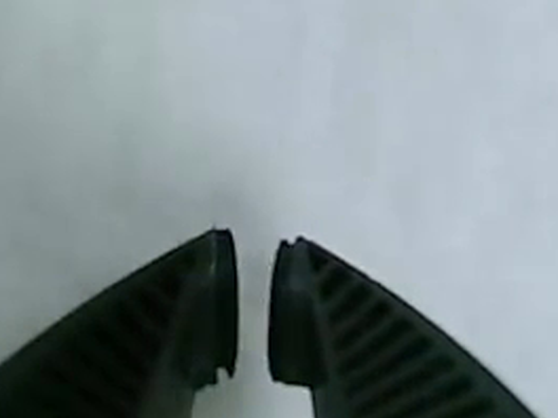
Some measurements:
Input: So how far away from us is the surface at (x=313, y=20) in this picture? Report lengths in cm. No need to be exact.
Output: Approximately 13 centimeters.
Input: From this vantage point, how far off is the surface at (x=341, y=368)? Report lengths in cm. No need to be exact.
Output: Its depth is about 11 centimeters.
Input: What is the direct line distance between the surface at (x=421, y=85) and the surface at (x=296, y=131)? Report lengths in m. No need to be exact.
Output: roughly 0.02 meters
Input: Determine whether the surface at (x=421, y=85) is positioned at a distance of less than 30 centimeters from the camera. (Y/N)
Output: Y
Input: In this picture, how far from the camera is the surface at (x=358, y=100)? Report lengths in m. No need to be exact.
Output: Somewhere near 0.13 meters.
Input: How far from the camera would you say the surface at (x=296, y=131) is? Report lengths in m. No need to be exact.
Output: The camera is 0.13 meters from the surface at (x=296, y=131).
